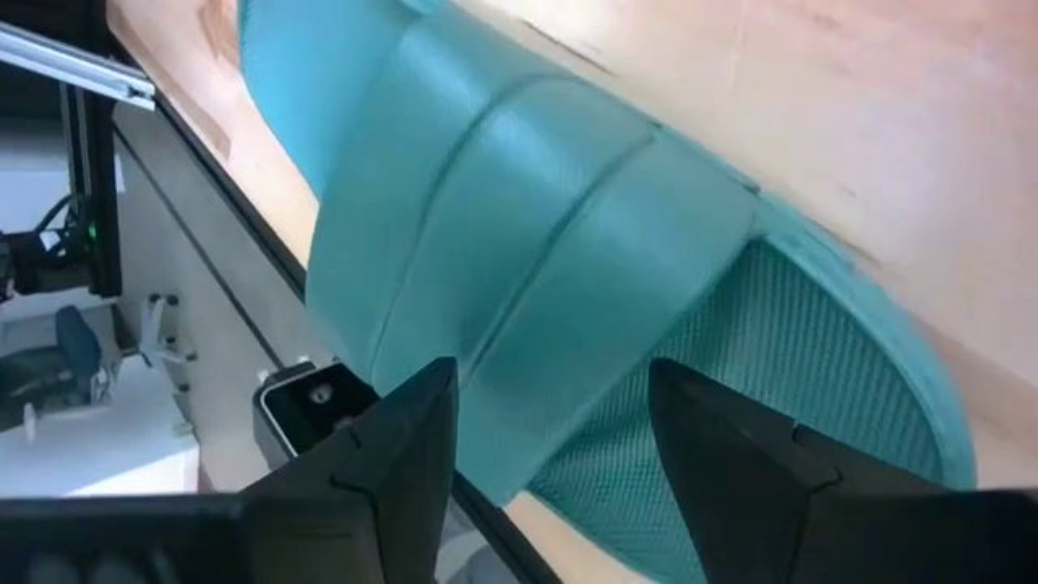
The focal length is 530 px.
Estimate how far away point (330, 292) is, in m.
0.124
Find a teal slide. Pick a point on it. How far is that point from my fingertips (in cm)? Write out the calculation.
Where the fingertips would meet: pixel (568, 377), depth ≈ 10.9 cm
Teal slide: pixel (549, 249), depth ≈ 9.1 cm
Forward = object depth - fingertip depth = 9.1 - 10.9 = -1.8 cm
Right of the fingertips ≈ -0.5 cm
Down from the fingertips ≈ -2.5 cm
Distance = sqrt(forward^2 + right^2 + down^2) = sqrt((-1.8)^2 + (-0.5)^2 + (-2.5)^2) = 3.1 cm
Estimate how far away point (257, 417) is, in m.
0.200
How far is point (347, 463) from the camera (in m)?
0.062
